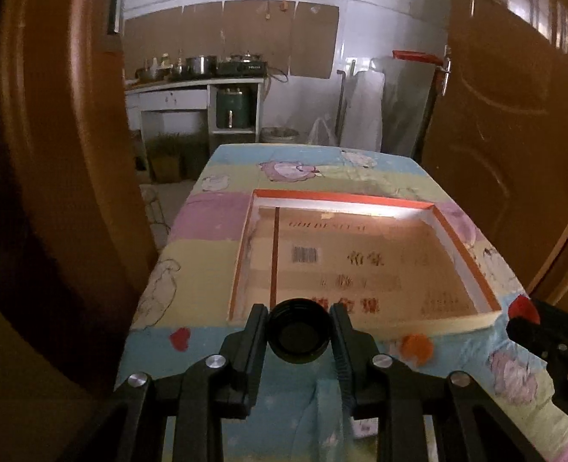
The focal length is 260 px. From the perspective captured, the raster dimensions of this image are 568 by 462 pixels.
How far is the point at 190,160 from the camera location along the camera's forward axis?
1.812 metres

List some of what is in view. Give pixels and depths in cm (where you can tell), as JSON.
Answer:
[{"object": "black bottle cap", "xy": [299, 336], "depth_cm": 11.0}, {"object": "orange cap", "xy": [417, 349], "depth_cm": 20.9}, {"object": "shallow cardboard tray", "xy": [346, 197], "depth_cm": 39.1}, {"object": "table", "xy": [191, 356]}]

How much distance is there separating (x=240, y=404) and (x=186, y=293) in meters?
0.221

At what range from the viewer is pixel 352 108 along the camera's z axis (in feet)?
4.570

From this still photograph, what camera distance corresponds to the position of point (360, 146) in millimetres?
1459

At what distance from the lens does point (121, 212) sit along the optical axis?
22.9cm

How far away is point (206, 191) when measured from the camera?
1.459 ft

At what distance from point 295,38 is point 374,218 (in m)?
1.949

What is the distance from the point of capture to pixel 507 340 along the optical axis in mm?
213

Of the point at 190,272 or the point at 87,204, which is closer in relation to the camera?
the point at 87,204

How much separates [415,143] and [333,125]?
0.981m

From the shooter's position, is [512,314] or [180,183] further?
[180,183]

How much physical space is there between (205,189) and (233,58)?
1.447m

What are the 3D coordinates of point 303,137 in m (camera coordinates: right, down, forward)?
(0.137, -0.712, 1.904)

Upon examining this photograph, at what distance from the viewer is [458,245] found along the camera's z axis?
0.317 metres

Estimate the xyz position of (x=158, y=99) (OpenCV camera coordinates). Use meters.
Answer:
(-0.836, -0.865, 1.435)

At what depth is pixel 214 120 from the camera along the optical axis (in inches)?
64.65

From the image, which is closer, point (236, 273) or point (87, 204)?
point (87, 204)
